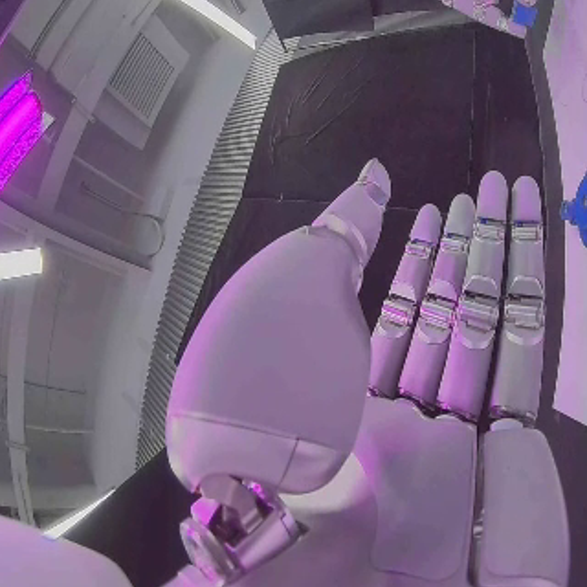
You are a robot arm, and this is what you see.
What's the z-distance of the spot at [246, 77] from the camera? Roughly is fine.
~5 ft.

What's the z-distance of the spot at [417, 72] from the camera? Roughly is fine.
~2 ft.

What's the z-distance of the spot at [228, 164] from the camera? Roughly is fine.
~4 ft.

